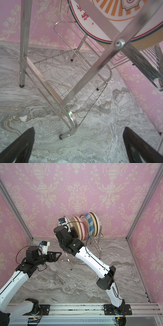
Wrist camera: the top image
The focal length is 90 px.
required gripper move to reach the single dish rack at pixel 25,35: Left by 5 inches / up by 3 inches / forward by 6 inches.
